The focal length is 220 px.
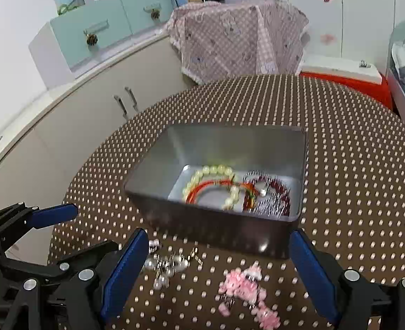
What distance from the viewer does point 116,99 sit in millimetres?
803

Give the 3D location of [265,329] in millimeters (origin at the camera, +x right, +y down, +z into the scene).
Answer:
(44, 120, 121)

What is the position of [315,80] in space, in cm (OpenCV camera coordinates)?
(21.3, -16.4, 35.9)

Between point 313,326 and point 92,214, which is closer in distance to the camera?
point 313,326

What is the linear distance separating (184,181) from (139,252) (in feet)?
0.514

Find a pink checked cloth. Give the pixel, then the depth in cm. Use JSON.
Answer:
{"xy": [236, 39], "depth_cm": 88.0}

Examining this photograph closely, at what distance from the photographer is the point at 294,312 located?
0.416ft

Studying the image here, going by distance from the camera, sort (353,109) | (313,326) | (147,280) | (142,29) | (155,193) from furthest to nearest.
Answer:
(142,29)
(353,109)
(155,193)
(147,280)
(313,326)

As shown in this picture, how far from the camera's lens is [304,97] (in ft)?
1.068

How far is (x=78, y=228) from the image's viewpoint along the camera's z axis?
9.57 inches

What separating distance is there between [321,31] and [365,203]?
5.058ft

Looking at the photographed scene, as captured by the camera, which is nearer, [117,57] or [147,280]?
[147,280]

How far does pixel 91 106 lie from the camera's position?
718 mm

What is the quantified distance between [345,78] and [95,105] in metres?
1.327

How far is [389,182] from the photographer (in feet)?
0.577

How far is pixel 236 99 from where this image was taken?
368 mm

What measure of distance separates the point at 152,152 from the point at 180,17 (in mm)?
1036

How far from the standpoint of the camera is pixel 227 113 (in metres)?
0.340

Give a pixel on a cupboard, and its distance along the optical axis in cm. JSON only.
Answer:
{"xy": [42, 141], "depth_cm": 57.5}
